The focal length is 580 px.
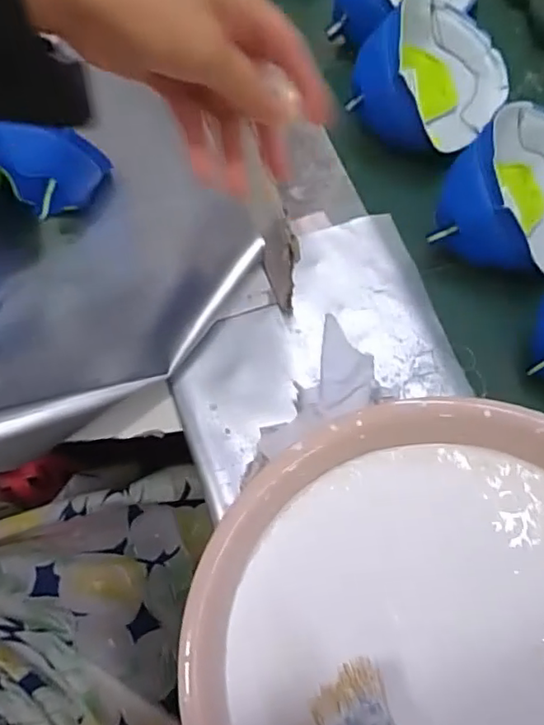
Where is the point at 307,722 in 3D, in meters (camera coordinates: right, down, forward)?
(0.020, 0.212, 0.308)

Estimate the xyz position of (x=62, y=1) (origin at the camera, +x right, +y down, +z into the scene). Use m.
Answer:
(-0.095, -0.162, 0.312)

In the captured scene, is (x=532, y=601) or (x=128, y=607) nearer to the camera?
(x=532, y=601)

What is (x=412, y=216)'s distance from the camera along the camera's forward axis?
0.647 metres

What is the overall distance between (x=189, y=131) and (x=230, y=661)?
0.336 meters

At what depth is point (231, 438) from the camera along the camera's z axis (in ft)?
1.636

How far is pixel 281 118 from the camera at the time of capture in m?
0.361

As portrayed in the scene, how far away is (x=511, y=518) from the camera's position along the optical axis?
364mm

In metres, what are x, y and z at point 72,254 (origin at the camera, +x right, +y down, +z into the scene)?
(-0.194, -0.099, 0.616)

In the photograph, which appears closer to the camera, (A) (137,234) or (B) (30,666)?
(B) (30,666)

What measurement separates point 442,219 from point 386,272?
0.071 metres

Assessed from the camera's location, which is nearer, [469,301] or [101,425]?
[101,425]

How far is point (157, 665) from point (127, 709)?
58 mm

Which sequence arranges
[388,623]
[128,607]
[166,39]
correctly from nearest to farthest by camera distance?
[166,39] → [388,623] → [128,607]

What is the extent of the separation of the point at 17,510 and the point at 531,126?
60.9 centimetres

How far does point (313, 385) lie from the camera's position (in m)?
0.520

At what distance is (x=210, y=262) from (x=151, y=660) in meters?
0.365

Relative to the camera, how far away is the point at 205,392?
20.47 inches

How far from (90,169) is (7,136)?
0.244 ft

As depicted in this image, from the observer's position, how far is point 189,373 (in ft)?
1.729

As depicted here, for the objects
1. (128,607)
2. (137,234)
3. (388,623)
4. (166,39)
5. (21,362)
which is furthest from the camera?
(137,234)

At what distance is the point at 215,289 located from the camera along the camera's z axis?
558mm

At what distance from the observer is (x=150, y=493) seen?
0.542 meters
